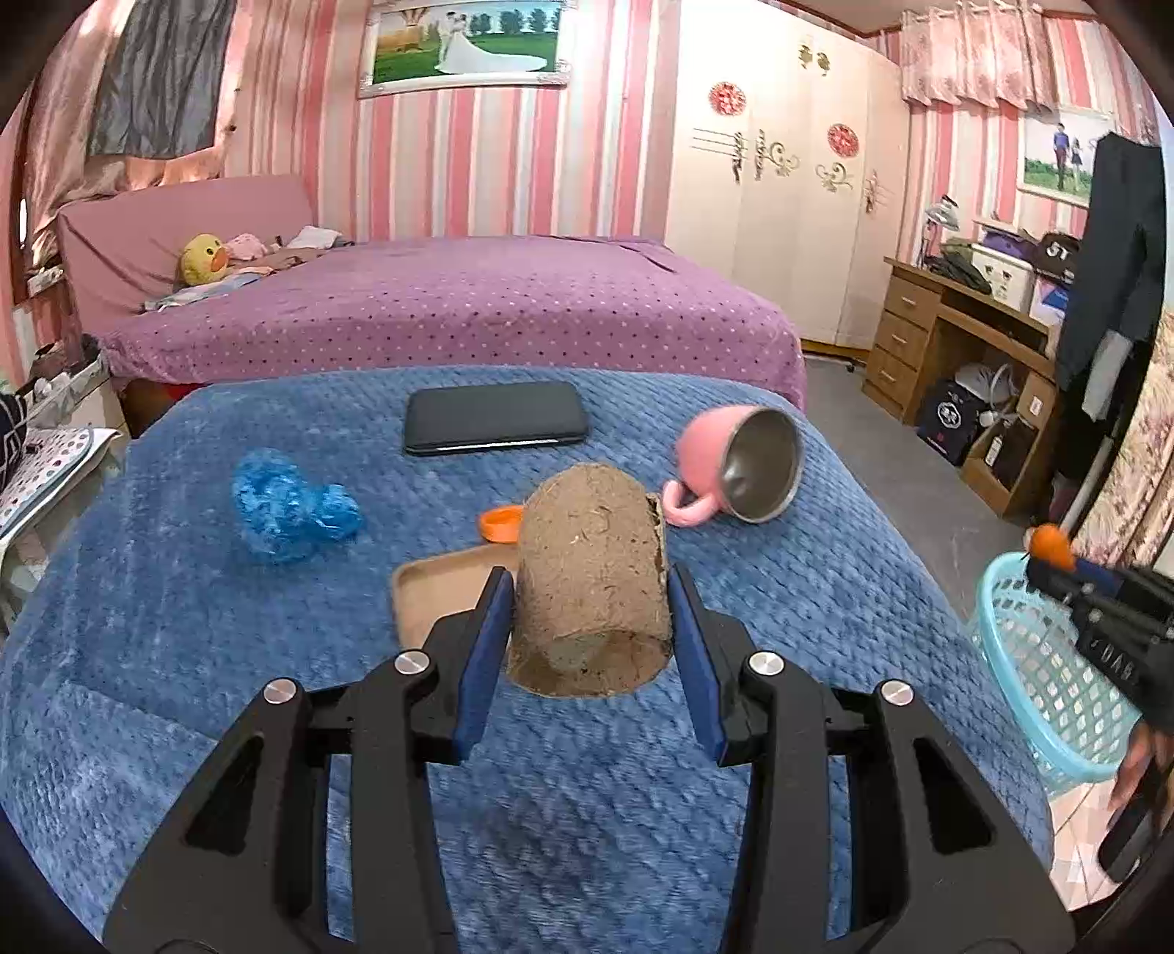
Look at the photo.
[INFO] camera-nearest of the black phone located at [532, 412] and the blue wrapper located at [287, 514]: blue wrapper
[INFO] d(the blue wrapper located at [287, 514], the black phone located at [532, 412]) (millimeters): 217
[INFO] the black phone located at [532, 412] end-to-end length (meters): 0.153
